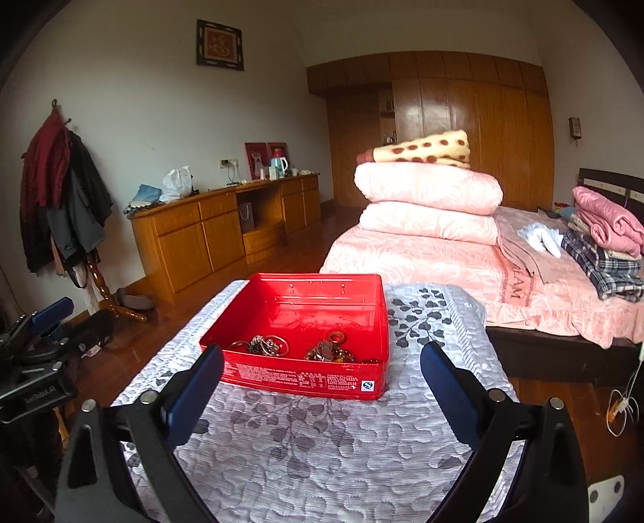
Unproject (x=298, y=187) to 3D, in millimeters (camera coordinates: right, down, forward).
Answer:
(-270, -981, 2662)

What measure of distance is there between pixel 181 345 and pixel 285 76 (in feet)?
12.285

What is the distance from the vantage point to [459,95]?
227.7 centimetres

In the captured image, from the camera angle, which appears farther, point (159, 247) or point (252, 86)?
point (252, 86)

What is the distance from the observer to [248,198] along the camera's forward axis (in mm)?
2257

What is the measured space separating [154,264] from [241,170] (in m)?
1.455

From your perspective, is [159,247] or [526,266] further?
[159,247]

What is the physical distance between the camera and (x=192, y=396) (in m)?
0.077

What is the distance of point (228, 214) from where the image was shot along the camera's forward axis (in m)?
1.849

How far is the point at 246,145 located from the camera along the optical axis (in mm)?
2418

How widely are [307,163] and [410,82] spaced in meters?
2.011

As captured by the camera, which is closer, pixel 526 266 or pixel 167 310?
pixel 526 266

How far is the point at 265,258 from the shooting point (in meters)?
2.195

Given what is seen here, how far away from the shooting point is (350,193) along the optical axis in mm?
4113

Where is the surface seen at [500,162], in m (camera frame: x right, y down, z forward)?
(2.394, -1.494, 2.416)

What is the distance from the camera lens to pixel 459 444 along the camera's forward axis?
0.633 feet

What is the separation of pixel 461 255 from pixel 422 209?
0.854 feet
